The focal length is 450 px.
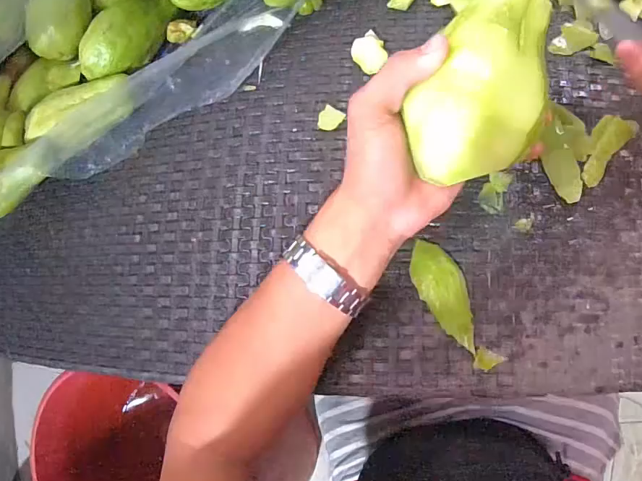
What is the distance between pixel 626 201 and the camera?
1.055ft

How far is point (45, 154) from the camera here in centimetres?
38.6

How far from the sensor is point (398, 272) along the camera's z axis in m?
0.350

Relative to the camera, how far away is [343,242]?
0.287 m

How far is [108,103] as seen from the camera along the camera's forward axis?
0.400 metres

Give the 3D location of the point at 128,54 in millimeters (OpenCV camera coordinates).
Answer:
(-205, -193, 404)

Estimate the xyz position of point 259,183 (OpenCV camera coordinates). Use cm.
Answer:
(-5.6, -5.2, 40.0)

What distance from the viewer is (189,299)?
38.5 cm

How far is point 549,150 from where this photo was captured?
33.9 cm

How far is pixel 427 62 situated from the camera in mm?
227

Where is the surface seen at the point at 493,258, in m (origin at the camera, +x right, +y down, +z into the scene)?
(0.136, 0.013, 0.336)

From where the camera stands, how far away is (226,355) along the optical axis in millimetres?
297
